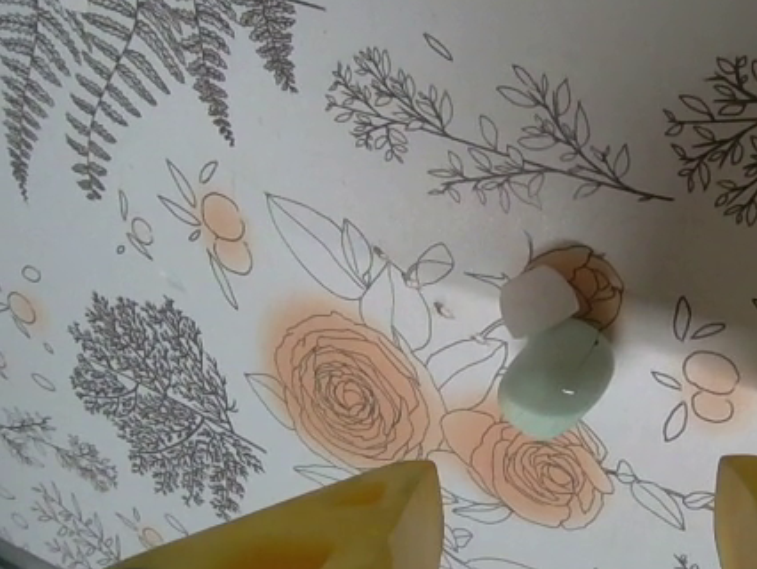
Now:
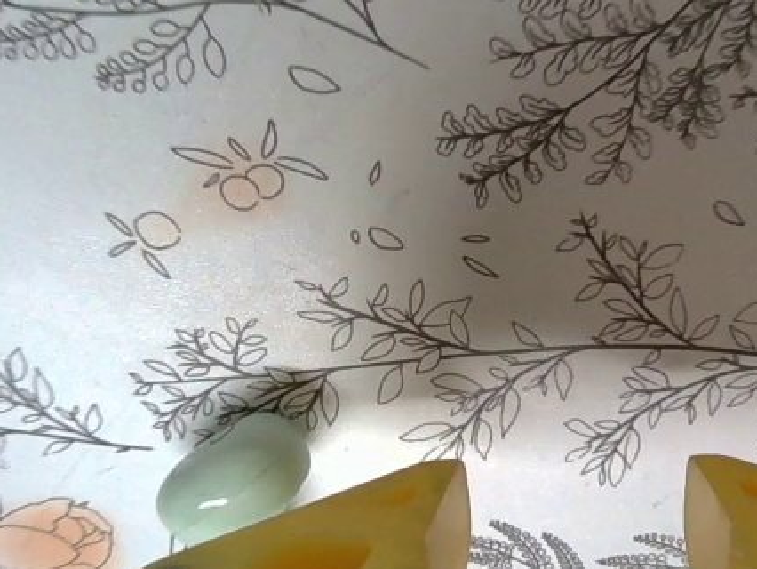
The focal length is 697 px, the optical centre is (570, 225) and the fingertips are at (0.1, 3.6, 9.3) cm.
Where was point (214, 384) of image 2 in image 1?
[747, 127]
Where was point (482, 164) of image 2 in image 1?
out of view
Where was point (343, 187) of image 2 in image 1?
out of view
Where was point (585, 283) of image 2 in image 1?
out of view
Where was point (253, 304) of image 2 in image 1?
out of view
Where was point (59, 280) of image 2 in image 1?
[611, 2]
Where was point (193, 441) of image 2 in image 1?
[715, 195]
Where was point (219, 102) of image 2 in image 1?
out of view
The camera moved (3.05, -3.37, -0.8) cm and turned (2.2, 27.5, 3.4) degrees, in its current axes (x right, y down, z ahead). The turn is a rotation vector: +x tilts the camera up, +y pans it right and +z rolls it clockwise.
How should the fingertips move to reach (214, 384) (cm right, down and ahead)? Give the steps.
Match in image 1: (747, 127)
Lens distortion: small
Without the rotation = (747, 127) rotated by (-2.2, -27.5, -3.4) degrees = (401, 155)
Shift in y = 155 - 384 = -229 px
Pixels from centre = 155 - 225 = -70 px
Depth = (focal length · move down - pixels from centre · move ahead) / shift = (697 · (-3.37) - (-70) · (-0.8)) / (-229) = (-2348.89 - 56) / (-229) = -2404.89 / (-229) = 10.5 cm
Right of the camera = (x - centre x) · depth / focal length = (214 - 570) · 10.5 / 697 = -5.4 cm
Down from the camera = (y - centre y) · depth / focal length = (384 - 225) · 10.5 / 697 = 2.4 cm
From the fingertips = (right, down, depth) - fingertips = (-5.4, 2.4, 10.5) - (0.1, 3.6, 9.3) = (-5.5, -1.2, 1.2) cm
Between the fingers? no
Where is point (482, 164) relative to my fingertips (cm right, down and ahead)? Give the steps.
Match in image 1: out of view, so can't triangulate
Depth ≈ 9.7 cm
Right of the camera = (x - centre x) · depth / focal length = (482 - 570) · 9.7 / 697 = -1.2 cm
Down from the camera = (y - centre y) · depth / focal length = (164 - 225) · 9.7 / 697 = -0.8 cm
From the fingertips = (right, down, depth) - fingertips = (-1.2, -0.8, 9.7) - (0.1, 3.6, 9.3) = (-1.3, -4.4, 0.4) cm
Between the fingers? no
